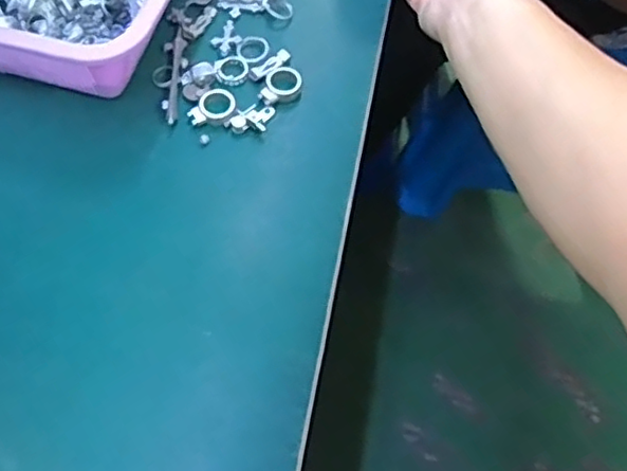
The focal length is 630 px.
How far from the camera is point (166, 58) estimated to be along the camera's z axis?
46.1cm

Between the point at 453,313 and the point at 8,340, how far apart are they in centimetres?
88.4

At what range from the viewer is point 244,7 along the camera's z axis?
0.491 meters

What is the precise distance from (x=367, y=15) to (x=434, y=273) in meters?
0.711

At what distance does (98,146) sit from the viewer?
419 mm

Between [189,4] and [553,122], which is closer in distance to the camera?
[553,122]

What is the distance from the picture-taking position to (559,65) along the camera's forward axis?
0.352 metres

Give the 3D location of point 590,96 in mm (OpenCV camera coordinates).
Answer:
(133, -69, 335)

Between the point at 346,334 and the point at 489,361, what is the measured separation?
0.786 ft

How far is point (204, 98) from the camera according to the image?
43.9 centimetres

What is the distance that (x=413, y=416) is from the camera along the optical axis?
1.071m

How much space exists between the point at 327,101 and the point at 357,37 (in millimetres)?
69

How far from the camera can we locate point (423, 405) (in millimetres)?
1080

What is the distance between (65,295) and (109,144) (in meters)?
0.112

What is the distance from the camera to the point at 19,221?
0.391 meters

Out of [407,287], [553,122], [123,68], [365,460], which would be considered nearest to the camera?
[553,122]

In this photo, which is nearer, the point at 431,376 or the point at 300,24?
the point at 300,24

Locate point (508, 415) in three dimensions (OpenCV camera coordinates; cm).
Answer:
(30.2, 28.5, 109.6)

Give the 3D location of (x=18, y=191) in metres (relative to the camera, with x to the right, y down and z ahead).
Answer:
(-0.200, -0.030, 0.401)

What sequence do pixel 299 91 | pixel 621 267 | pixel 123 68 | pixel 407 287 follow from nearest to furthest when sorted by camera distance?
1. pixel 621 267
2. pixel 123 68
3. pixel 299 91
4. pixel 407 287

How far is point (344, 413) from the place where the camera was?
1.026 meters

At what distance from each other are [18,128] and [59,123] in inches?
1.20

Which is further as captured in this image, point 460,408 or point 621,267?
point 460,408
